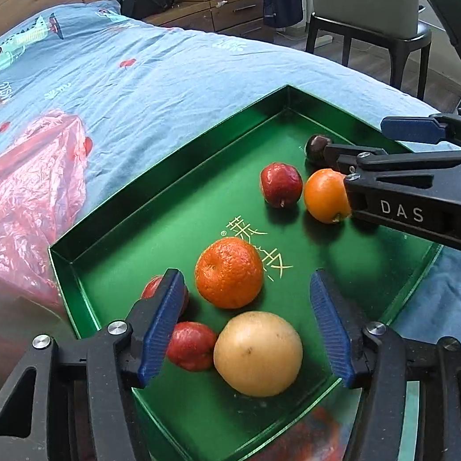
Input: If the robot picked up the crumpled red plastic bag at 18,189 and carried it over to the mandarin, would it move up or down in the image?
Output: Down
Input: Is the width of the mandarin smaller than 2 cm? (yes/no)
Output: No
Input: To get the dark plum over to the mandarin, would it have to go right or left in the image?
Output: Left
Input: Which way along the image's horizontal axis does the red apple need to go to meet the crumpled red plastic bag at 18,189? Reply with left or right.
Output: Left
